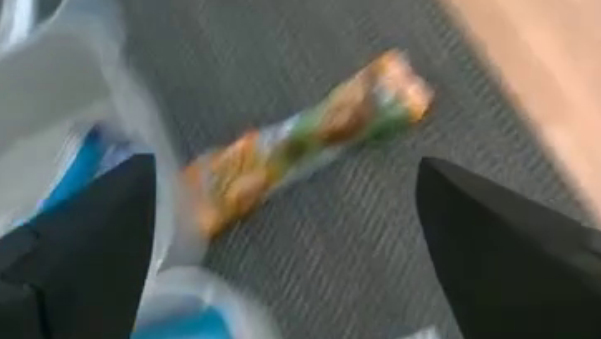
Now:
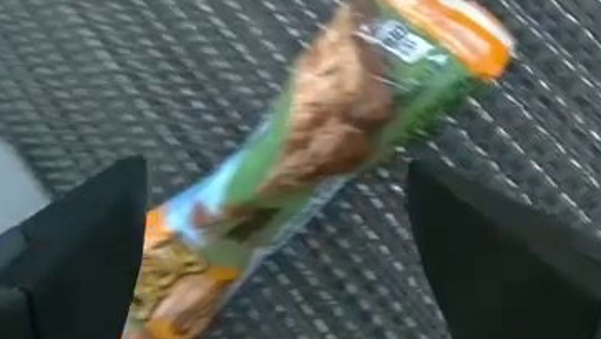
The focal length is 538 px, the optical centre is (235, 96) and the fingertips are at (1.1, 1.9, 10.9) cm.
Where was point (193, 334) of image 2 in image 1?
[242, 210]
